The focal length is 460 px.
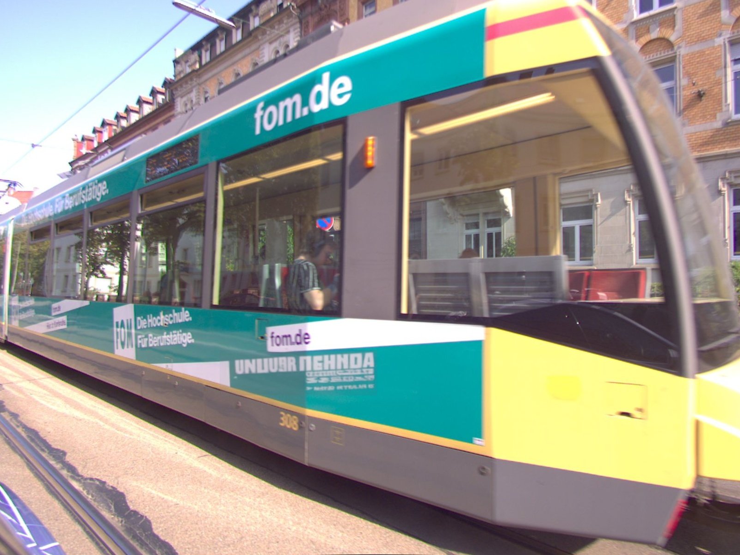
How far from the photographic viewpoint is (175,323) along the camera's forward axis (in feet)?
14.5

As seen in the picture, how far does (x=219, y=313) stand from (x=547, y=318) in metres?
2.72

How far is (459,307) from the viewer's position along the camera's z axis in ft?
7.81

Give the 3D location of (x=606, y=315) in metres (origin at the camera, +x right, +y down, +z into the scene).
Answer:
(1.13, 0.17, 2.18)

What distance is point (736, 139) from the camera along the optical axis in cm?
314

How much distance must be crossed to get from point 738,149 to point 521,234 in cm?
234

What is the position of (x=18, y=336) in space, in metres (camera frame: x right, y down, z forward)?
(-6.78, 1.10, 9.02)

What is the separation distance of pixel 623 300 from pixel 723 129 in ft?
7.29

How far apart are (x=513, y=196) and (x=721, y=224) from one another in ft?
7.78

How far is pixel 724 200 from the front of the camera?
347 cm

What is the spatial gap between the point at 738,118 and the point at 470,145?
1.73 m

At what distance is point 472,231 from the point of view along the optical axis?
7.75 ft

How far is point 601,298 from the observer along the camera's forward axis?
7.09ft

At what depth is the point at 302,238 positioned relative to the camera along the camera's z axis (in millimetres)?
6142

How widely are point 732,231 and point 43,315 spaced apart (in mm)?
9325

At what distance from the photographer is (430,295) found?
2396 millimetres

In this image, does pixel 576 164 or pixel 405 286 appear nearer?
pixel 405 286

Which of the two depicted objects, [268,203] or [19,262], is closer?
[268,203]

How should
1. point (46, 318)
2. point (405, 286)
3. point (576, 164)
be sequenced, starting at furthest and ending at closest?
point (46, 318) → point (576, 164) → point (405, 286)

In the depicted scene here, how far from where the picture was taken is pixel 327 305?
2.99 meters

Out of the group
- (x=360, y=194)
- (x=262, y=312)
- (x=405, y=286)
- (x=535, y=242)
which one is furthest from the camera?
(x=360, y=194)

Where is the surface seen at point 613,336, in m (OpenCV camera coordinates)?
(1.15, 0.27, 2.15)

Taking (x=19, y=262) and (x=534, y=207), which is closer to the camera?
(x=534, y=207)
